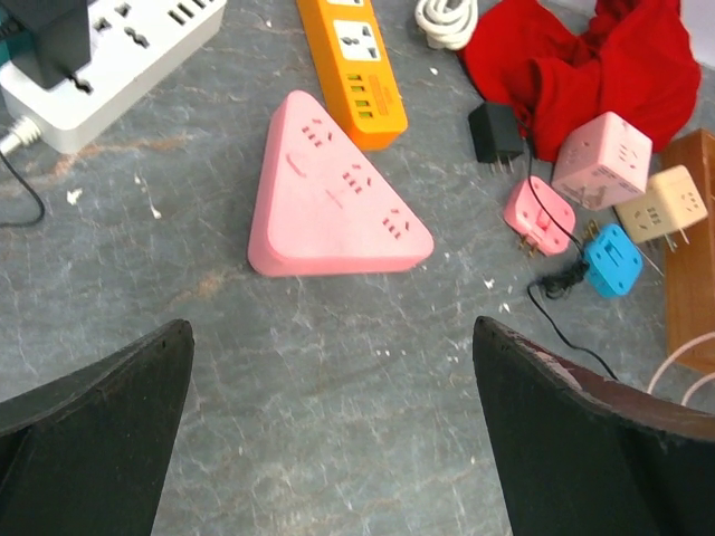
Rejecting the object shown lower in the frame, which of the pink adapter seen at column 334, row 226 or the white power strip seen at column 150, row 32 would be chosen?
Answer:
the white power strip
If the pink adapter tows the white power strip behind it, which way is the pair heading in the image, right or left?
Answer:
right
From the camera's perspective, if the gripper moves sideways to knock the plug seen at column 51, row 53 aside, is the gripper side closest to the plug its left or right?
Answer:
left
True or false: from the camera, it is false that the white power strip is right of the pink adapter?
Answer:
true
